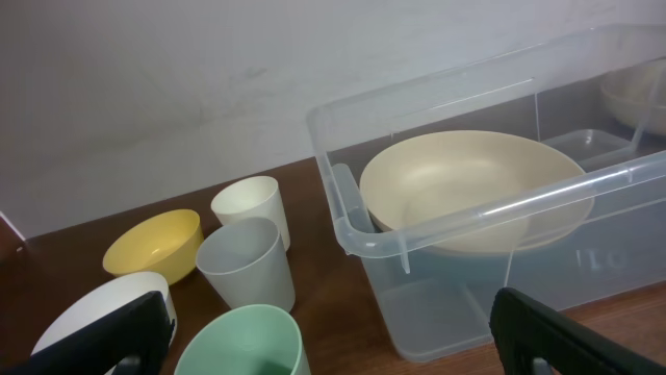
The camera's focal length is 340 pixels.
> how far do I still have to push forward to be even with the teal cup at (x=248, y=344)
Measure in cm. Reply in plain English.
Something like 9.1 centimeters.
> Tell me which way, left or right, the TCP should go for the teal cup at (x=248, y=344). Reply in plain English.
Left, judging by the image.
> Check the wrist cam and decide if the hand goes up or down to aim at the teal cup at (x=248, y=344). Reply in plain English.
Go down.
